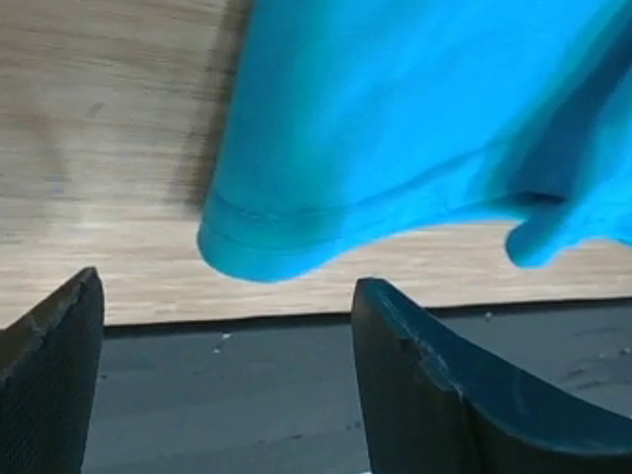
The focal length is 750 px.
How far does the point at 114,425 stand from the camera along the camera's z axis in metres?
0.22

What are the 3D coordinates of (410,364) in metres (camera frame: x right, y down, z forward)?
(0.013, 0.018, 0.105)

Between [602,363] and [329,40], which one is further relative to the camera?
[602,363]

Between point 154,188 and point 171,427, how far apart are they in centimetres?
10.4

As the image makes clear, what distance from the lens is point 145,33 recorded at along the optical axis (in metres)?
0.13

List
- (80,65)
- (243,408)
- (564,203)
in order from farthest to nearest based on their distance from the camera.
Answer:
(243,408)
(564,203)
(80,65)

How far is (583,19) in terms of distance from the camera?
0.17 meters

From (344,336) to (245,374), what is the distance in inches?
1.32

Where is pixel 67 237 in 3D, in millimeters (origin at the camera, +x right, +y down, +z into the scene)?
(-54, 0, 157)

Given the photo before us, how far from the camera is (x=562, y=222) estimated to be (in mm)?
206

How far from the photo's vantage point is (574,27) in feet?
0.57

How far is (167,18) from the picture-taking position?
0.13m

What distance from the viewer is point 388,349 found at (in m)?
0.12

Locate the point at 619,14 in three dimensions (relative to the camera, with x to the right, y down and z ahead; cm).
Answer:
(7.0, -5.2, 17.6)

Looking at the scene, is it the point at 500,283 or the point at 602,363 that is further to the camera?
the point at 602,363

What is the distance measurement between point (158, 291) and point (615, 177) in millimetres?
121

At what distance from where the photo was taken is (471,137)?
18.7 cm

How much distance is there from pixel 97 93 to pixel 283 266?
0.06 metres

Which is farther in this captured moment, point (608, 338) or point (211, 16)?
point (608, 338)

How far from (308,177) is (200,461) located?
138mm

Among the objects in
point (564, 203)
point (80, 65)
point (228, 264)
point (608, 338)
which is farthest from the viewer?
point (608, 338)

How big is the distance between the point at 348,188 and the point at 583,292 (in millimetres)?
162

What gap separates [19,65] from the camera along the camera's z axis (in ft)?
0.40
